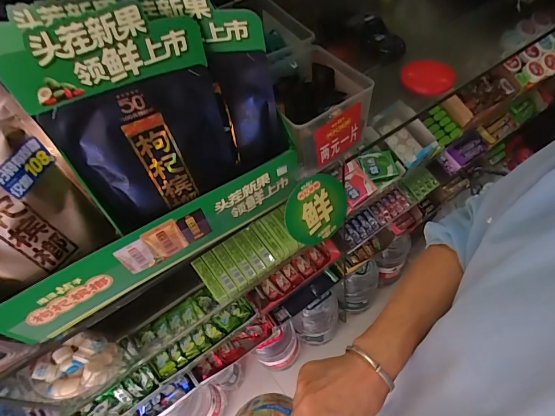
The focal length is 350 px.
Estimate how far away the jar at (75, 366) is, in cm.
55.7
